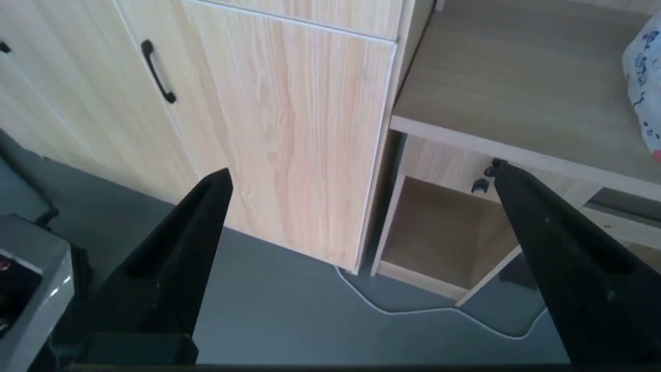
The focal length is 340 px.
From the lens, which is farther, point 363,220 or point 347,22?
point 363,220

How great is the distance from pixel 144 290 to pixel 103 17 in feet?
2.193

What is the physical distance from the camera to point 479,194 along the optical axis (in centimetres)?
56.4

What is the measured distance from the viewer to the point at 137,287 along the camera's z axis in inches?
3.11

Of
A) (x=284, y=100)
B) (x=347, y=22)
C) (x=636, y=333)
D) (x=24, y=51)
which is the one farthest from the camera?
(x=24, y=51)

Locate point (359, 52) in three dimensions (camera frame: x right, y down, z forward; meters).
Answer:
(0.042, -0.189, 0.447)

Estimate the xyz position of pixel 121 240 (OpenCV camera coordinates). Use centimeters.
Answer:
(-70.8, 15.3, 116.6)

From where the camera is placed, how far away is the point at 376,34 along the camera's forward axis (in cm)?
42.0

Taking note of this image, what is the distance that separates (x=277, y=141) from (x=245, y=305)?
60.5 cm

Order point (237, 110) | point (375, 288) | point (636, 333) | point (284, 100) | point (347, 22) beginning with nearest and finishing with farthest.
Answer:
point (636, 333), point (347, 22), point (284, 100), point (237, 110), point (375, 288)

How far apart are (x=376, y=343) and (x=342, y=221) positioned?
1.394 feet

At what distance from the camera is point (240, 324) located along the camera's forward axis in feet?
3.314

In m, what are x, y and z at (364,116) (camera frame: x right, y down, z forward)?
(0.056, -0.123, 0.531)

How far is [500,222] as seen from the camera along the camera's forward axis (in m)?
0.862

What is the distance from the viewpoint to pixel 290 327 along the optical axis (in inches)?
39.72

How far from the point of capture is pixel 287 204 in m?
0.836

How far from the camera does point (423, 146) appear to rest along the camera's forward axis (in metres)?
0.550

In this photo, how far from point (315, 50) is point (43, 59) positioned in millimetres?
661

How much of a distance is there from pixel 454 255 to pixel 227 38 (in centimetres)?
83.1

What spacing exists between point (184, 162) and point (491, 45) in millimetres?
730

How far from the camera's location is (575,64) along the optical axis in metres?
0.587

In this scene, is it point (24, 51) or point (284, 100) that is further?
point (24, 51)
